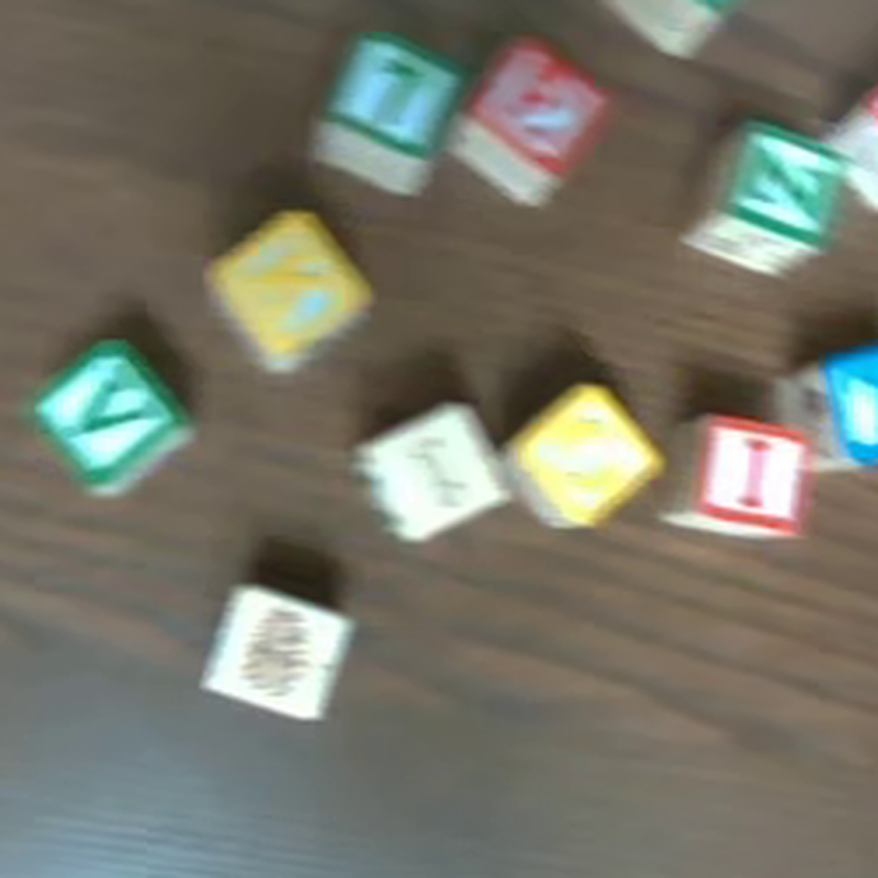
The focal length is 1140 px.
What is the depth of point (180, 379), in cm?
33.6
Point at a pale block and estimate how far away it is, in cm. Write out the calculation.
Position in the image: (281, 638)
Edge pixels: (217, 633), (337, 673)
Apparent size = √((337 − 217)² + (673 − 633)²) = 126 px
Real size ≈ 3.4 cm
Depth = focal length × real size / apparent size = 1140 × 3.4 / 126 = 30.8 cm
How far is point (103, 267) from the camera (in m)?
0.334
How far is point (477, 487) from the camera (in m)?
0.314
